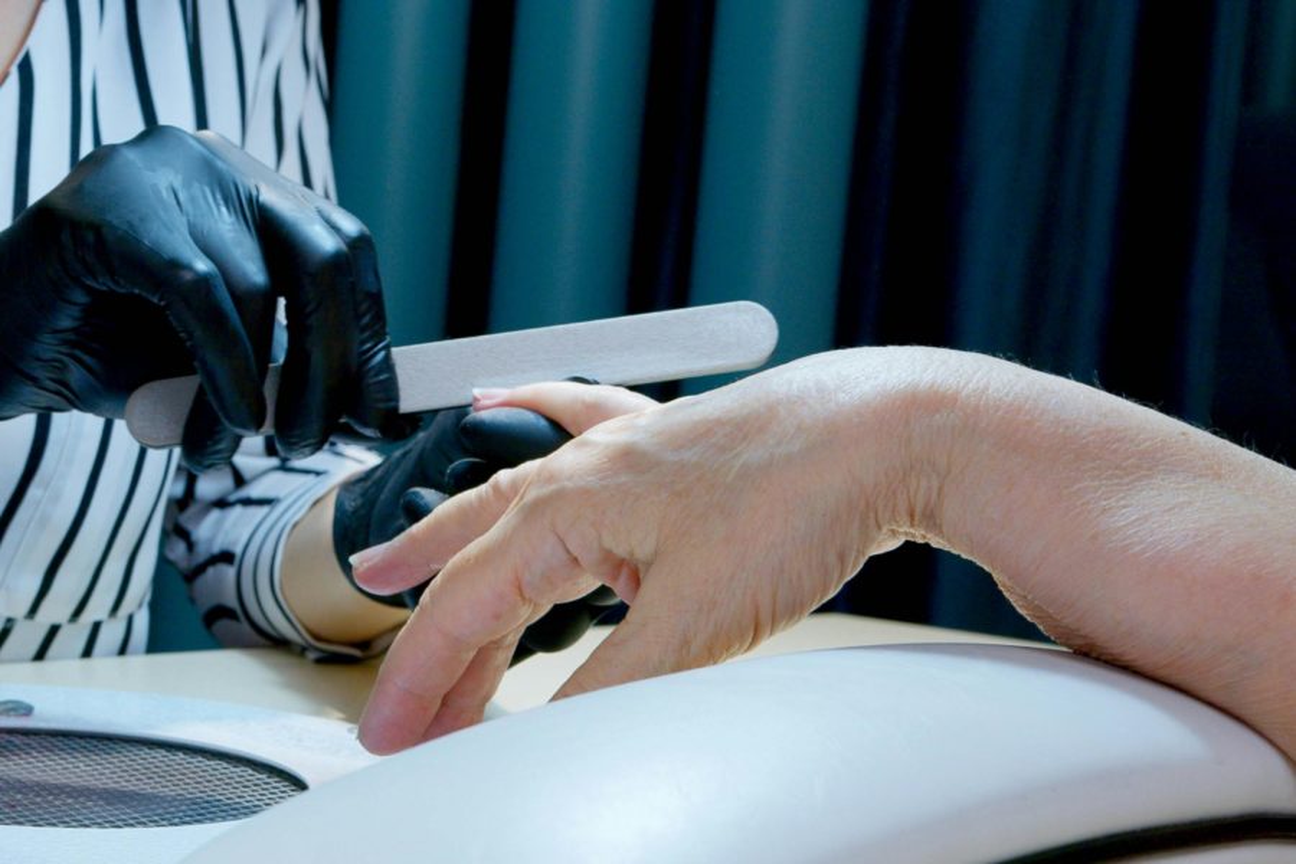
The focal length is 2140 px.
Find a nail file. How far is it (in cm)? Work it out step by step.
Position in the image: (523, 365)
Endpoints: (126, 416), (776, 330)
Span in pixels = √((776 − 126)² + (416 − 330)²) = 656 px
Physical span ≈ 17.3 cm
Depth = focal length × physical span / span in pixels = 2140 × 17.3 / 656 = 56.4 cm
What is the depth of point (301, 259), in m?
0.61
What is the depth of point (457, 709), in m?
0.52
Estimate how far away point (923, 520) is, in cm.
47.0
